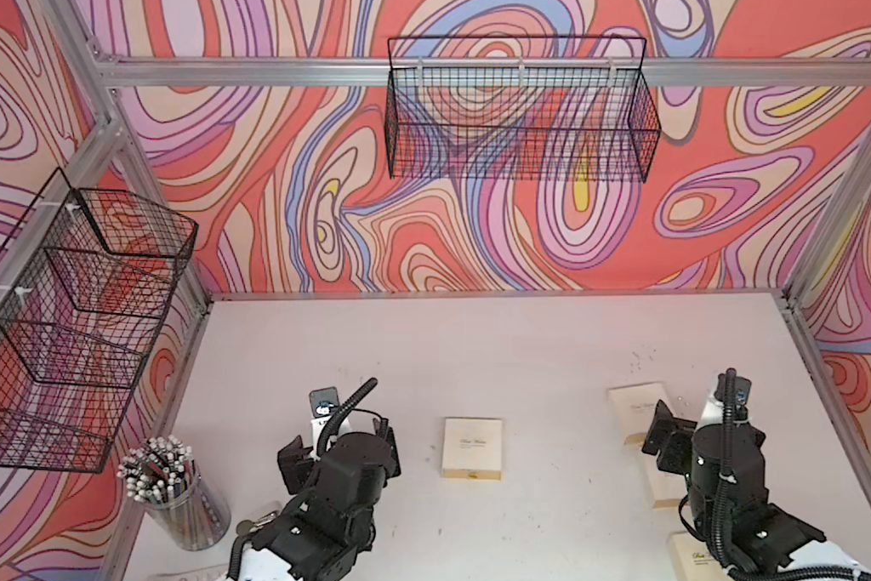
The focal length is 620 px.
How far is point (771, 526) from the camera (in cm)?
62.9
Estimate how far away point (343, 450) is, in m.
0.62
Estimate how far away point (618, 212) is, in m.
1.13
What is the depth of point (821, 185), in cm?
108.1
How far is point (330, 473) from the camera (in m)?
0.61
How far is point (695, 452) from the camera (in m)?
0.64
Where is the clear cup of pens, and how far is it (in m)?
(163, 474), 0.777 m
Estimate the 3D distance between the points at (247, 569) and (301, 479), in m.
0.19
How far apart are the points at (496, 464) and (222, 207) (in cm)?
65.9
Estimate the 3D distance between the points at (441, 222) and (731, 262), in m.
0.57
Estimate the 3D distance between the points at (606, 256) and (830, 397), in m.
0.47
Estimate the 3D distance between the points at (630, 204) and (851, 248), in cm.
39.1
